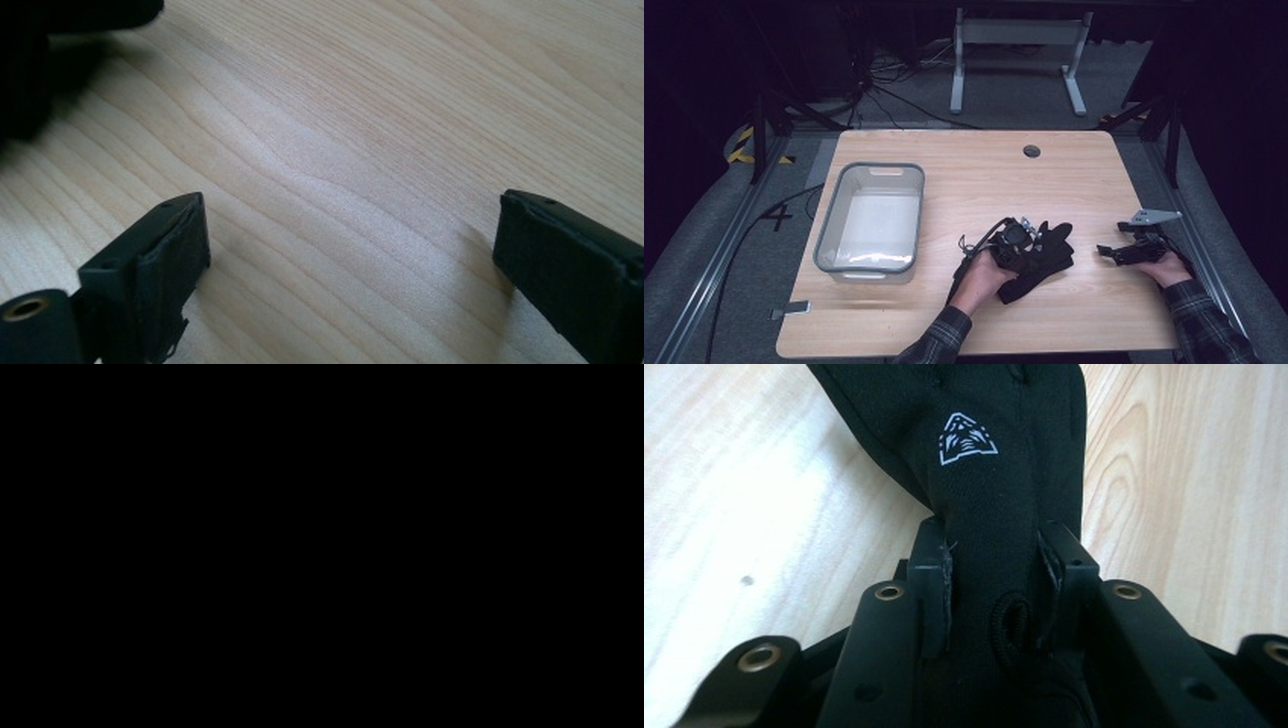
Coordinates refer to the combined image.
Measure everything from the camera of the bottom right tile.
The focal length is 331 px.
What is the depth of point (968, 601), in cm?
8.5
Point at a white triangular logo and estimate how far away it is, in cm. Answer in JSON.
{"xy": [968, 437], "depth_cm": 9.4}
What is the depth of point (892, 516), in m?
0.13
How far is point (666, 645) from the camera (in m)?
0.10
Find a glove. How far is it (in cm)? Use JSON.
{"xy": [986, 478], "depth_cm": 9.1}
